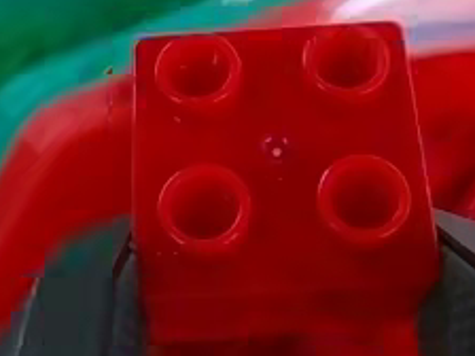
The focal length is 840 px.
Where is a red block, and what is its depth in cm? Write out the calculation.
Location: (283, 206)
Edge pixels: (271, 29), (291, 332)
Span in pixels = √((291 - 271)² + (332 - 29)²) = 304 px
Physical span ≈ 3.5 cm
Depth = focal length · physical span / span in pixels = 840 · 3.5 / 304 = 9.7 cm
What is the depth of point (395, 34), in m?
0.097
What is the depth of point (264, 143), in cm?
9.3
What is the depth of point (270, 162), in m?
0.092
